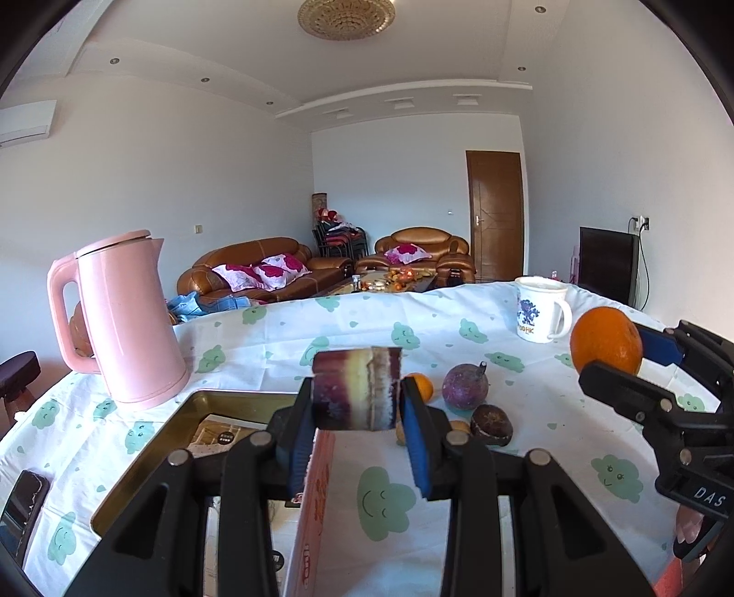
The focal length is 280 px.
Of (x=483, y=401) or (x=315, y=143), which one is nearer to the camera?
(x=483, y=401)

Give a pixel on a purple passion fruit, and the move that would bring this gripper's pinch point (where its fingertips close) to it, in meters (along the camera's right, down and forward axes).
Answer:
[464,387], offset (0.105, 0.038, 0.129)

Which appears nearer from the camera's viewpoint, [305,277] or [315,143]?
[305,277]

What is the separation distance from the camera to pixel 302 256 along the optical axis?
12.065ft

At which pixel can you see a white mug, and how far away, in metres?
[542,310], 0.382 metres

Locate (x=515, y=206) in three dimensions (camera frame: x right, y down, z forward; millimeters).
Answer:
(2419, -1662, 3638)

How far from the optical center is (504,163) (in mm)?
3477

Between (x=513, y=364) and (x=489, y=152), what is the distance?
445.9 cm

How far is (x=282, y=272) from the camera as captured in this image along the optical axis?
9.319 ft

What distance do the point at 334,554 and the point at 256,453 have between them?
0.14 meters

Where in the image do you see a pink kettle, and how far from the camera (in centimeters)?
(124, 322), 26.4 centimeters

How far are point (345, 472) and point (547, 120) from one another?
12.899ft

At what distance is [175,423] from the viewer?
0.21 meters

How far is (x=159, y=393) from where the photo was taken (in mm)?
298

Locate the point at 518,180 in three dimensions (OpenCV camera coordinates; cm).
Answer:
(247.1, -207.7, 348.3)

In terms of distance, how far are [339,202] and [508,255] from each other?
2.90 m

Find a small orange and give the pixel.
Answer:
(421,385)

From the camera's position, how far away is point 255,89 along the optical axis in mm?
2465

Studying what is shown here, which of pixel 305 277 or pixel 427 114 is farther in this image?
pixel 427 114

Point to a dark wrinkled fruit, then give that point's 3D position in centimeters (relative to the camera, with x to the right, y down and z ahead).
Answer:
[491, 425], at (11.6, 9.7, 21.3)

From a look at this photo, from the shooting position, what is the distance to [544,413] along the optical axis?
0.24m

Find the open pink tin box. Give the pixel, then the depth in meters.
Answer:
(193, 404), 0.247 meters

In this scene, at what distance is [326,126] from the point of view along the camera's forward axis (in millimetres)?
4039
